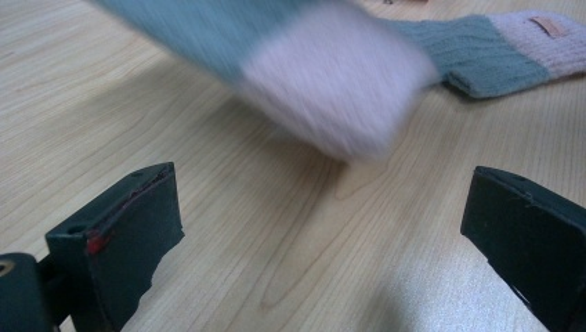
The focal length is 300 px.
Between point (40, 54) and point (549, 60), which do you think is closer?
point (549, 60)

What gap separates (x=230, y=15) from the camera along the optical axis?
0.115 meters

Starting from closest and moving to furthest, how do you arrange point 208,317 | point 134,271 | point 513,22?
point 134,271
point 208,317
point 513,22

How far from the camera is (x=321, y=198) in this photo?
146mm

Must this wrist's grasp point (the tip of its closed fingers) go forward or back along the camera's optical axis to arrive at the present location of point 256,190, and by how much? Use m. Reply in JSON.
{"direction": "forward", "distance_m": 0.036}

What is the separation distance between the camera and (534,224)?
0.068 metres

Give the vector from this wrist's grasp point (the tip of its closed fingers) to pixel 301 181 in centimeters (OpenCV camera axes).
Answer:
(-0.5, 0.0, 3.9)

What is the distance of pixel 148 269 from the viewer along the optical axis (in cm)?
7.2

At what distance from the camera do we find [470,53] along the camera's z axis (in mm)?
209

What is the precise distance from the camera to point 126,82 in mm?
211

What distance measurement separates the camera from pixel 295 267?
12.4cm

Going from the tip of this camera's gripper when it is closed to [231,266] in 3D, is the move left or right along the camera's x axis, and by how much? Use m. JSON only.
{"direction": "left", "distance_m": 0.035}

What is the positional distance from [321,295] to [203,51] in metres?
0.104

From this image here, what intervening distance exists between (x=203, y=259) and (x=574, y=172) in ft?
0.624

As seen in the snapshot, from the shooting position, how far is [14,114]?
0.621 ft

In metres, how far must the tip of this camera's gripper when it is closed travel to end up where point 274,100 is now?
0.036

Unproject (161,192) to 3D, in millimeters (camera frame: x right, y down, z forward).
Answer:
(-33, 7, 75)

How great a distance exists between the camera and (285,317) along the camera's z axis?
0.111m

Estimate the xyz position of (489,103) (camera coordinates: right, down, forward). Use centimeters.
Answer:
(12.8, -4.1, 19.3)

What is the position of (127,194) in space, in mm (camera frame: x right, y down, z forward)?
(-37, 6, 67)

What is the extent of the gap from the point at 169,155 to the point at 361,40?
11.5cm

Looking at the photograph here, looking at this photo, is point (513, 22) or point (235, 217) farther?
point (513, 22)

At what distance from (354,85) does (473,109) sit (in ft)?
0.387

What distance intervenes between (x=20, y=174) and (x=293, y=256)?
5.93 inches

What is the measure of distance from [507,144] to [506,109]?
0.034 metres

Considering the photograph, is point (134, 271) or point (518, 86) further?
point (518, 86)

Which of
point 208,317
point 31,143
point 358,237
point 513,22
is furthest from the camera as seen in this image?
point 513,22
